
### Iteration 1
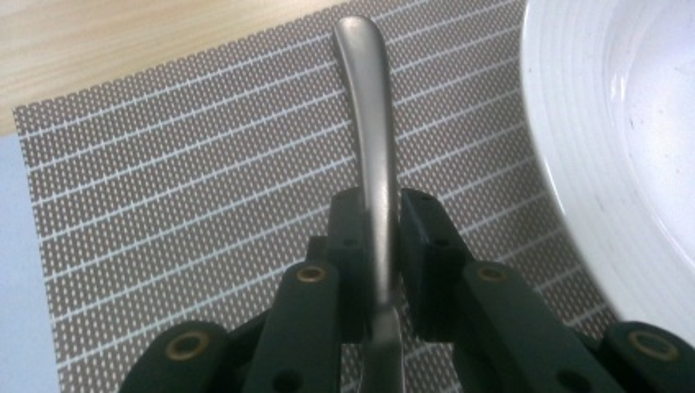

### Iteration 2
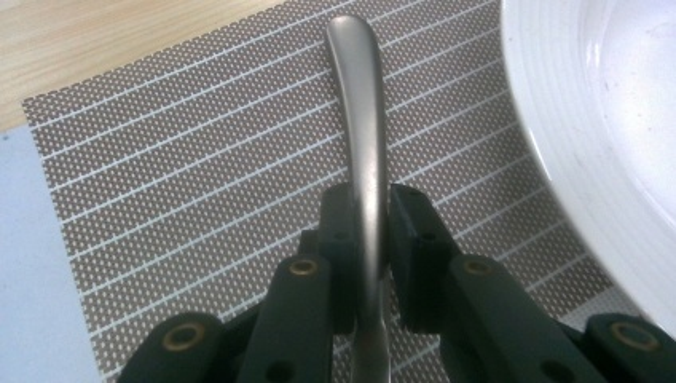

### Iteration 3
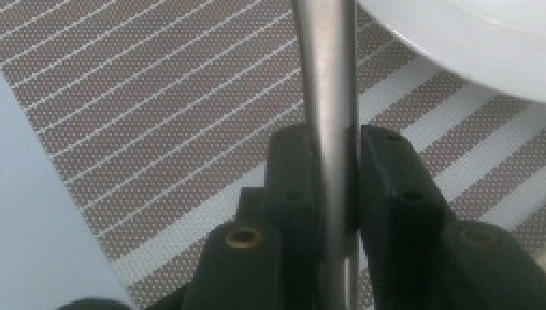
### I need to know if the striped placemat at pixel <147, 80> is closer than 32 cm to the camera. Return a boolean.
true

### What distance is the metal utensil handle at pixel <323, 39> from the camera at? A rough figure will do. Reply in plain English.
The metal utensil handle at pixel <323, 39> is at a depth of 9 cm.

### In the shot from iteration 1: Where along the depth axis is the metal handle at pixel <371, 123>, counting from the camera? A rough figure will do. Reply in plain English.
In camera coordinates, the metal handle at pixel <371, 123> has a depth of 10 cm.

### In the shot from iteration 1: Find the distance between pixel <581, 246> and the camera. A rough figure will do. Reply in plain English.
The depth at pixel <581, 246> is 8 cm.

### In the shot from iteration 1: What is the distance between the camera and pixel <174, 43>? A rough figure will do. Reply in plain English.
The camera sees pixel <174, 43> at a depth of 15 cm.

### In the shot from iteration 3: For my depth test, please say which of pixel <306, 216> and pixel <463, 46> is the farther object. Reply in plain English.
From the camera's viewpoint, the farther of pixel <306, 216> and pixel <463, 46> is pixel <463, 46>.

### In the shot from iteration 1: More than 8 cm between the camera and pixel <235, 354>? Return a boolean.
false

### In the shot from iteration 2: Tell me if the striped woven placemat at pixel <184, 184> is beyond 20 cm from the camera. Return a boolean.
false

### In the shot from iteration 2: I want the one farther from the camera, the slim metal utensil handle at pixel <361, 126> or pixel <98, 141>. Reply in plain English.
When the slim metal utensil handle at pixel <361, 126> and pixel <98, 141> are compared by camera distance, the farther is pixel <98, 141>.

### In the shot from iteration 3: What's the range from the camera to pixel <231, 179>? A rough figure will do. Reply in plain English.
The image puts pixel <231, 179> at a depth of 18 cm.

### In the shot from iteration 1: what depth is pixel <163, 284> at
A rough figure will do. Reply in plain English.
The depth of pixel <163, 284> is 10 cm.

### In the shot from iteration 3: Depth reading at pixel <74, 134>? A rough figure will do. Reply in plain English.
Relative to the camera, pixel <74, 134> sits at a depth of 19 cm.

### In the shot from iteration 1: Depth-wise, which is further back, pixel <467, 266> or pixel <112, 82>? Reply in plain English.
Measured from the camera, the farther of pixel <467, 266> and pixel <112, 82> is pixel <112, 82>.

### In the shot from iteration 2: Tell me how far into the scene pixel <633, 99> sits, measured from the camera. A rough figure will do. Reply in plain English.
Looking through the camera, pixel <633, 99> is about 12 cm away.

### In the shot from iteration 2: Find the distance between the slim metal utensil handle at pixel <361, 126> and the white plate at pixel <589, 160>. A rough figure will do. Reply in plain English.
The direct distance between the slim metal utensil handle at pixel <361, 126> and the white plate at pixel <589, 160> works out to 6 cm.

